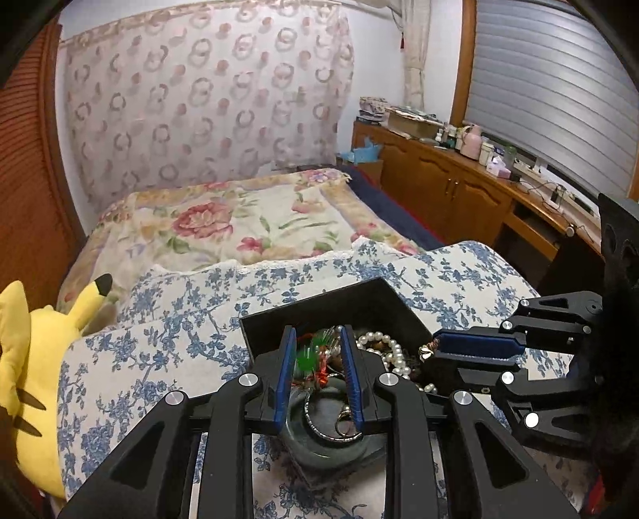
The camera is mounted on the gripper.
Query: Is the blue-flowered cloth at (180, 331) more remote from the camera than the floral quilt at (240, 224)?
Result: no
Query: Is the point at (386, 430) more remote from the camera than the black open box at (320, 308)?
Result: no
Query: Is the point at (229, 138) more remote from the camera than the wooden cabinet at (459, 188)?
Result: yes
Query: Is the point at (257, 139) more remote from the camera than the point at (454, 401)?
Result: yes
